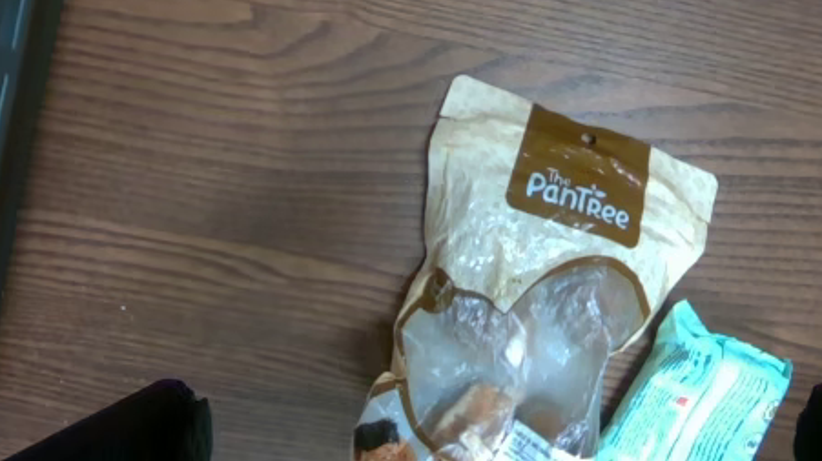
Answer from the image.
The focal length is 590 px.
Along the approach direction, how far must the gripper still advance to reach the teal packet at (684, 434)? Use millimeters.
Roughly 150 millimeters
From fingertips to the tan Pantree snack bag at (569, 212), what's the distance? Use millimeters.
Roughly 197 millimeters
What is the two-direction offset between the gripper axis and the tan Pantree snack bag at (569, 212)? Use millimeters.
41 millimeters right; 55 millimeters down
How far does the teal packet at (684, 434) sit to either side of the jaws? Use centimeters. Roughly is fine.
10 centimeters right
